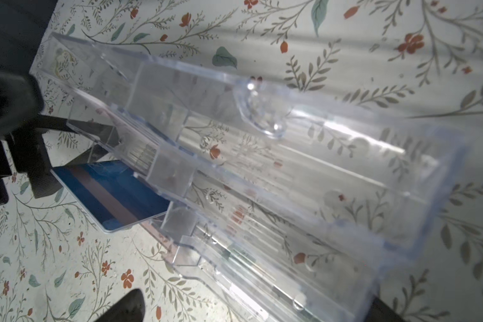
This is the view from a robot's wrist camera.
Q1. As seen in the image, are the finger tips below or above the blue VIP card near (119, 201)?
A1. Below

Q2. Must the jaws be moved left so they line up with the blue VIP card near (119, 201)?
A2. Yes

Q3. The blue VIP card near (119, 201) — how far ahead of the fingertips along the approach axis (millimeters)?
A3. Roughly 54 mm

